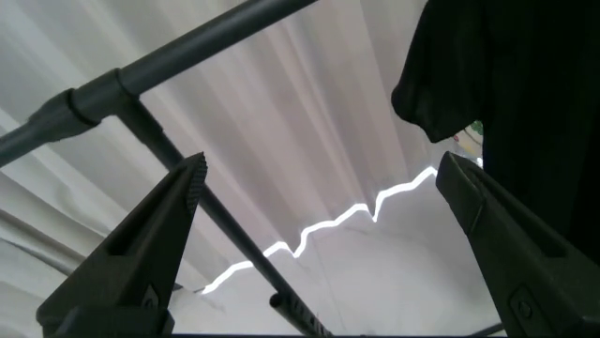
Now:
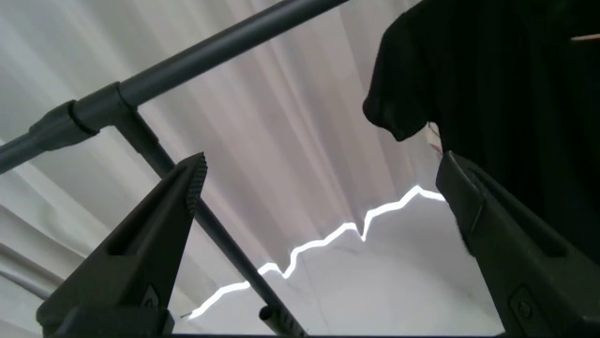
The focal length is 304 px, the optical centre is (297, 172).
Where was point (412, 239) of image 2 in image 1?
[424, 222]
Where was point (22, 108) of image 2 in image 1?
[33, 89]
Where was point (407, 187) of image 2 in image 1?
[420, 168]
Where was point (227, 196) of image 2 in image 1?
[238, 177]
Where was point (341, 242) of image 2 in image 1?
[352, 223]
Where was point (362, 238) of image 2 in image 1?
[373, 220]
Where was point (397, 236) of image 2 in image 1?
[409, 218]
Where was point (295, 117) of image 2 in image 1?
[307, 97]
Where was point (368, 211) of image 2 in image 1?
[380, 192]
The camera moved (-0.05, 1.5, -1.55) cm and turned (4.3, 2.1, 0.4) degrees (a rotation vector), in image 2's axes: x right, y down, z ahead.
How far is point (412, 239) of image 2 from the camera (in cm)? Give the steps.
Same point in image 1: (424, 222)
Lens distortion: small
Without the rotation = (424, 222) rotated by (-4.3, -2.1, -0.4) degrees = (413, 244)
Parallax in y = 244 - 239 = 5 px, too small to triangulate
Depth by eye: about 133.7 cm
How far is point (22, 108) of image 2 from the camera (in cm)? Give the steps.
Same point in image 1: (33, 89)
Lens distortion: small
Without the rotation = (33, 89) rotated by (-4.3, -2.1, -0.4) degrees = (17, 113)
Parallax in x = 17 - 22 = -5 px, too small to triangulate
Depth by eye: about 87.7 cm
